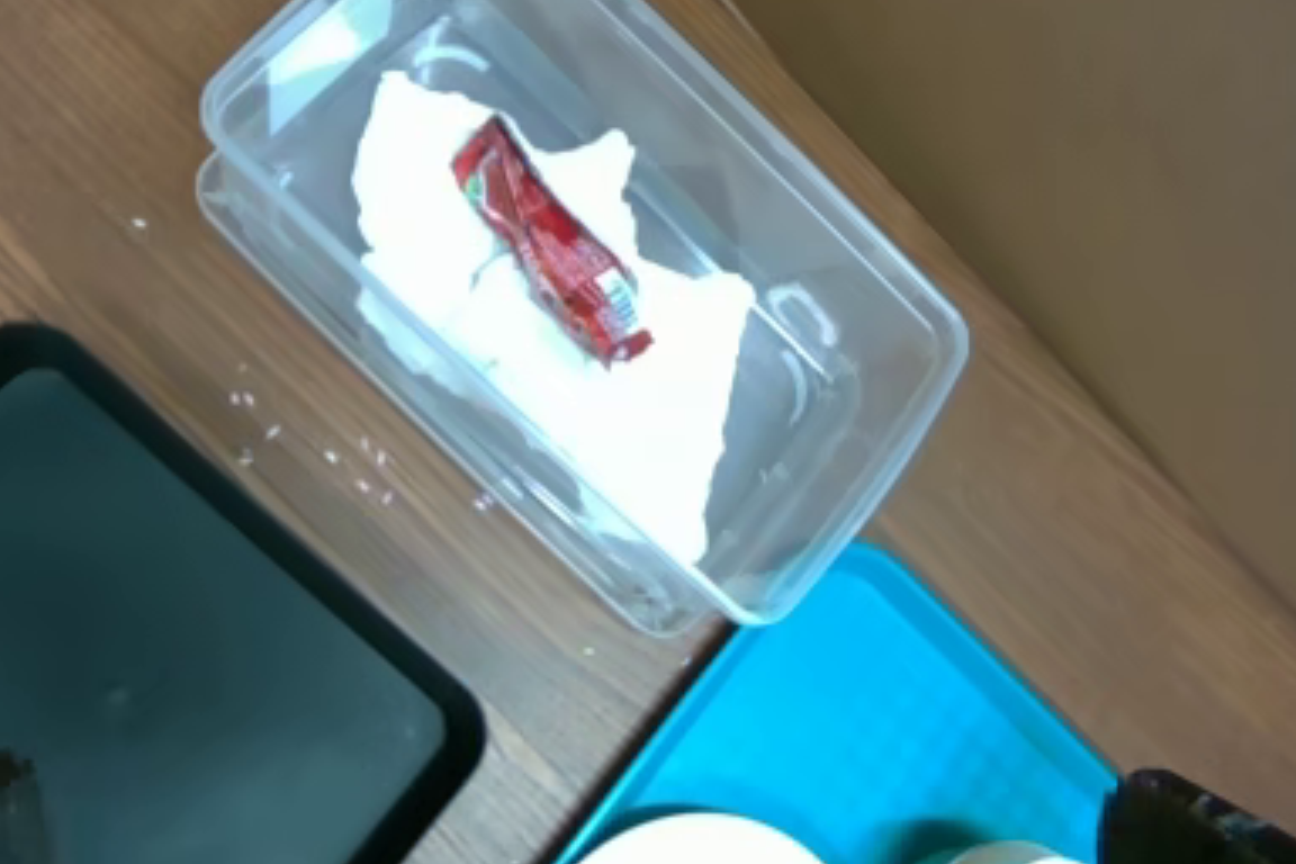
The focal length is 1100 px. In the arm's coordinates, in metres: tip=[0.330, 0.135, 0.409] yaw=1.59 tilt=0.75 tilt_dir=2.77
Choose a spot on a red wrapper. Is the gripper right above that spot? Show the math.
Red wrapper: at (582, 281)
Where the gripper would land: (262, 702)
Gap right in the picture ~ 0.133 m
Gap up in the picture ~ 0.198 m
Picture right, in the arm's axes = (cos(yaw), sin(yaw)) = (cos(1.59), sin(1.59)) = (-0.019, 1.000)
Picture up, in the arm's axes = (-sin(yaw), cos(yaw)) = (-1.000, -0.019)
Move = gap right * picture right + gap up * picture up = 0.133 * (-0.019, 1.000) + 0.198 * (-1.000, -0.019) = (-0.201, 0.129) m
New position = tip + move = (0.330, 0.135) + (-0.201, 0.129) = (0.129, 0.264) m
Distance to move = sqrt((-0.201)**2 + 0.129**2) = 0.239 m
Lined up (within 0.02 m)? 0.239 >= 0.02, so no
